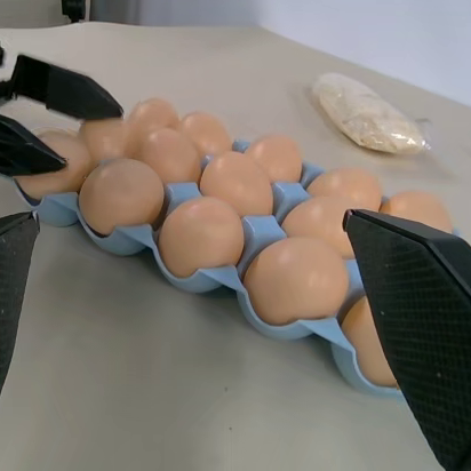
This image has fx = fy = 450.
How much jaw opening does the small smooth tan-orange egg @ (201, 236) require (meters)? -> 0.042
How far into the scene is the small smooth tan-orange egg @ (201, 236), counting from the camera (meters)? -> 0.218
